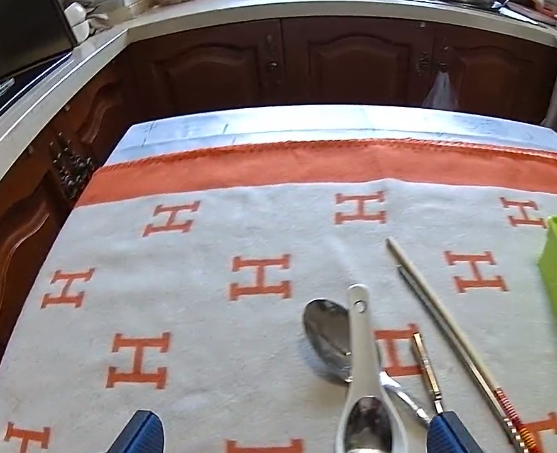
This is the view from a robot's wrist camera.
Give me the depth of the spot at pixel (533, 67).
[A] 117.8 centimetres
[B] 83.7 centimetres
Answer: [B]
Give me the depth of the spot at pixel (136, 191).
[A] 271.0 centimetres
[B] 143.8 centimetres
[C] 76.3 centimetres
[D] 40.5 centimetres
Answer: [D]
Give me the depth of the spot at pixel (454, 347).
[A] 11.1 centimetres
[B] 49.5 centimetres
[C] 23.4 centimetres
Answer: [C]
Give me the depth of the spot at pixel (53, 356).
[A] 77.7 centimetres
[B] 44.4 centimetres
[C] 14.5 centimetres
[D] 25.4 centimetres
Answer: [D]
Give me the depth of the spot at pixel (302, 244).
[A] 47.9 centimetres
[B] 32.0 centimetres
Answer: [B]
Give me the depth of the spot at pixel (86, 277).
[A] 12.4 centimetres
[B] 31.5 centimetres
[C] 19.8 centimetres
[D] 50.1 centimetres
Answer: [B]
